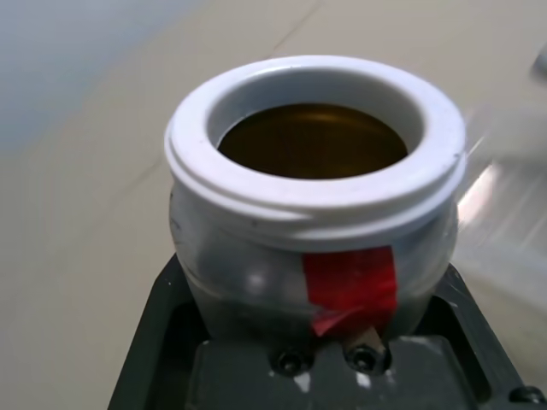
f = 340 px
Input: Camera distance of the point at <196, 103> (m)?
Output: 0.070m, roughly.
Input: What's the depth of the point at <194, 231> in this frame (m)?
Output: The point at <194, 231> sits about 0.063m away.
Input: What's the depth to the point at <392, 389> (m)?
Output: Somewhere near 0.055m.
